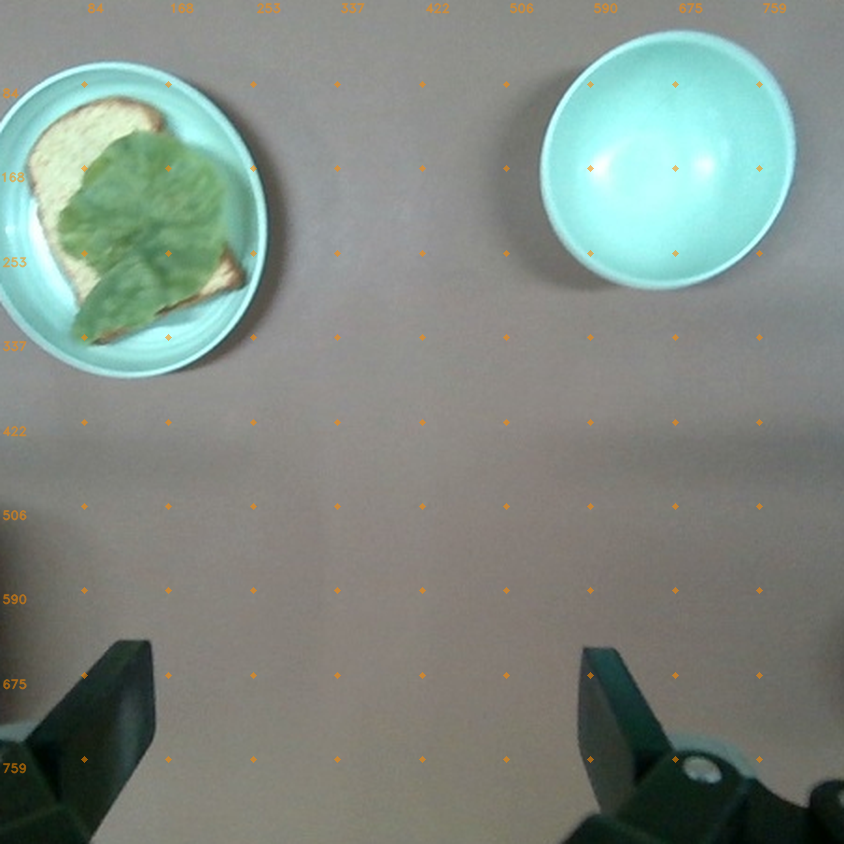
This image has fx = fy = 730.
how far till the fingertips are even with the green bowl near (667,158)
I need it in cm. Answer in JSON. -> {"result_cm": 29.5}
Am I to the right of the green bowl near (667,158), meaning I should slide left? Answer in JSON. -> {"result": false}
